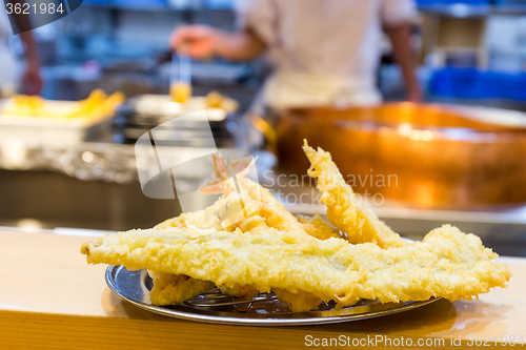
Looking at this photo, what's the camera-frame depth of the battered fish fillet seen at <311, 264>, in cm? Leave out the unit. 47.5
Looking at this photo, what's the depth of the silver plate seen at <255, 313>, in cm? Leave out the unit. 47.6
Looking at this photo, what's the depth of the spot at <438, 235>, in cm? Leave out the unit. 54.2
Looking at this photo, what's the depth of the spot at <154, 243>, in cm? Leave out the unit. 46.8
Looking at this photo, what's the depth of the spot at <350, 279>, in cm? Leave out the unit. 47.4
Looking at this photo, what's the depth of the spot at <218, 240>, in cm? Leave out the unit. 48.2
